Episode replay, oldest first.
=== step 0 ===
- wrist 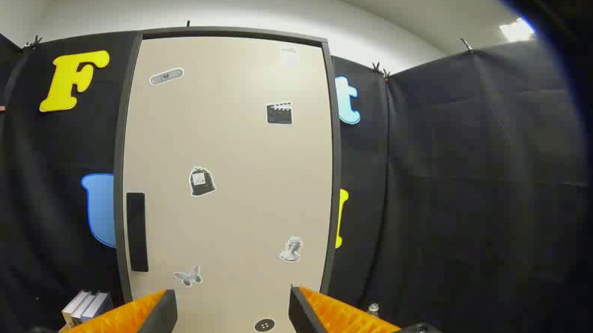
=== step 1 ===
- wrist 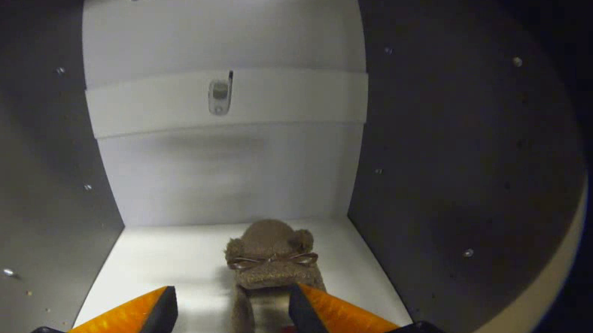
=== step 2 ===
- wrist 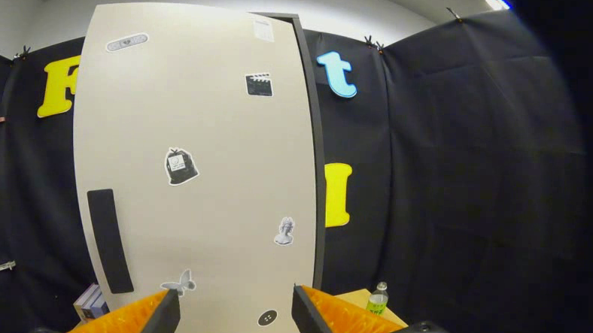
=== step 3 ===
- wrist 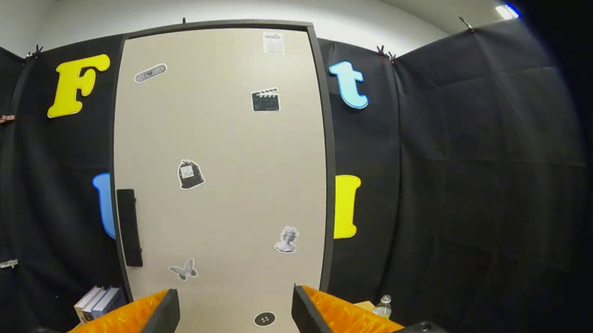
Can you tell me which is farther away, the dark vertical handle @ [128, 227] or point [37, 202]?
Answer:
The farther one is point [37, 202].
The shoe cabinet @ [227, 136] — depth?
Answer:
Depth: 36.7 cm.
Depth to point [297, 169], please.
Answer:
Approximately 38.7 cm.
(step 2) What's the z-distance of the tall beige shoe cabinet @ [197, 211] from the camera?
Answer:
28.8 cm from the camera.
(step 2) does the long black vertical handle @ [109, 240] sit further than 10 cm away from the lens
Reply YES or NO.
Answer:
YES.
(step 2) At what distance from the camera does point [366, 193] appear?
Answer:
That's 113.1 cm.
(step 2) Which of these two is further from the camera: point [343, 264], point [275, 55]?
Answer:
Point [343, 264], I'd say.
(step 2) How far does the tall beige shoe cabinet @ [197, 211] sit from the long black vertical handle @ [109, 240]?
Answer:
~12.0 cm
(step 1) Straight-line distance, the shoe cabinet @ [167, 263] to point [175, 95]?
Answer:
About 22.2 cm.
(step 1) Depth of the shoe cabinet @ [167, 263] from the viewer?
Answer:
Approximately 23.2 cm.
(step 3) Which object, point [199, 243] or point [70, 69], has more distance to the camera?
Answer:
Point [70, 69] sits farther back.
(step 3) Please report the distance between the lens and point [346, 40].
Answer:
The camera is 115.6 cm from point [346, 40].
